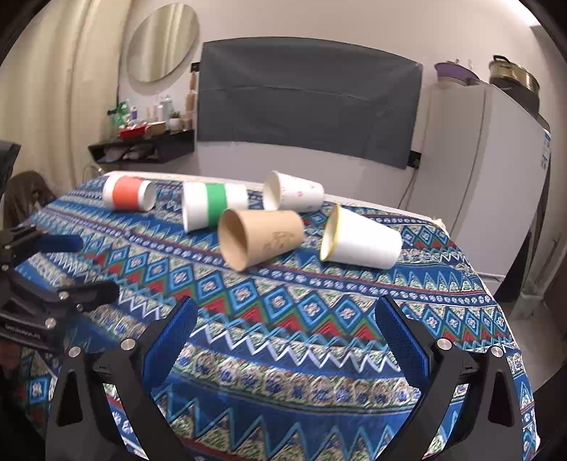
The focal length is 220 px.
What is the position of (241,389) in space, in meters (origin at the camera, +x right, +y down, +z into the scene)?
(-0.031, 0.117, 0.131)

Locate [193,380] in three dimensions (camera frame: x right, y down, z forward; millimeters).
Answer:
(-68, 113, 129)

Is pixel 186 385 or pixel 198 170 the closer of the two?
pixel 186 385

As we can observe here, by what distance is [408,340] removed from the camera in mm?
70

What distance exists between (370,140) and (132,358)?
1.158 metres

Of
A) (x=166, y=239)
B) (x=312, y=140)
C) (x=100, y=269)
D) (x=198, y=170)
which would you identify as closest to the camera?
(x=100, y=269)

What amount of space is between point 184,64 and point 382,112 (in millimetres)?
1123

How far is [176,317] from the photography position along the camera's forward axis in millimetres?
86

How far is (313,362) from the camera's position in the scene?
15.7 cm

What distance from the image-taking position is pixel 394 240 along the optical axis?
0.811ft

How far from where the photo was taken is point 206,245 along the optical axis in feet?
0.923

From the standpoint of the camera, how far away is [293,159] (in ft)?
3.596

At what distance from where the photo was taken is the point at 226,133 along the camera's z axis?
3.553 feet

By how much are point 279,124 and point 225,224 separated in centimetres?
92.4

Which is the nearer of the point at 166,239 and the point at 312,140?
the point at 166,239

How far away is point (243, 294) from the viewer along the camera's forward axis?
0.218m

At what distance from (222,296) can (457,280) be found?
12.64 inches

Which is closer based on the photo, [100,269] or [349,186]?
[100,269]

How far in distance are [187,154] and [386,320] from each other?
1255 mm

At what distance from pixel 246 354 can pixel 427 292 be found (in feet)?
0.778

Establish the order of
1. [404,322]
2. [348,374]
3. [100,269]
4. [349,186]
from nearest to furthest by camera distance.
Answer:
1. [404,322]
2. [348,374]
3. [100,269]
4. [349,186]

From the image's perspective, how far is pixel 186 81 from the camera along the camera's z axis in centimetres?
96.4

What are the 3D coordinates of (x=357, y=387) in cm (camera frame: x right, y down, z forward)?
(5.9, 12.4, 13.6)
